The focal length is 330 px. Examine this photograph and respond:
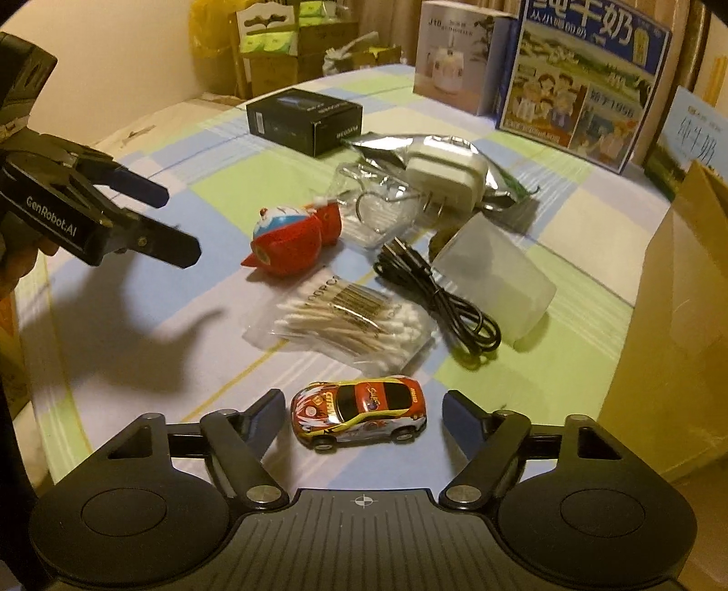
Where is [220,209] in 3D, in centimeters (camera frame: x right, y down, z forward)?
(-12.3, -9.2, 26.6)

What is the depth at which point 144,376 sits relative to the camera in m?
0.168

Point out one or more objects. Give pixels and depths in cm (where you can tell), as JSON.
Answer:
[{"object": "black cable", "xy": [436, 299]}, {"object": "checked tablecloth", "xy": [136, 318], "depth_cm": 19.2}, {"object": "frosted cup", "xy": [495, 277], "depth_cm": 19.6}, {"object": "white plug", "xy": [446, 177], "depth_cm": 22.5}]

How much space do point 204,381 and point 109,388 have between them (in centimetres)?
6.7

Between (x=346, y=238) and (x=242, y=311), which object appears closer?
(x=242, y=311)

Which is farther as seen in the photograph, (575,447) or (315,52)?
(315,52)

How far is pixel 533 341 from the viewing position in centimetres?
19.9

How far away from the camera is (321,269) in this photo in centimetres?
22.5

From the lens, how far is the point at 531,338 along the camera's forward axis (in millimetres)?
200

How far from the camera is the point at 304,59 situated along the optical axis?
94.3cm

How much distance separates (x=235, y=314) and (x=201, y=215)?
12.3 cm

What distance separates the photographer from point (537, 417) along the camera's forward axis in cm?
16.7

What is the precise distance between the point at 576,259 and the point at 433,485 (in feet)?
0.749

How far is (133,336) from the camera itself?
18.3 cm

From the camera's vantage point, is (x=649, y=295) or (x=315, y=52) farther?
(x=315, y=52)

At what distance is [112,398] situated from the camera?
0.157 meters

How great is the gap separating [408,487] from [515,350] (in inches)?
4.16

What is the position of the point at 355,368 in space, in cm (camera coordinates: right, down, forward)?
(-0.4, 2.8, 18.1)
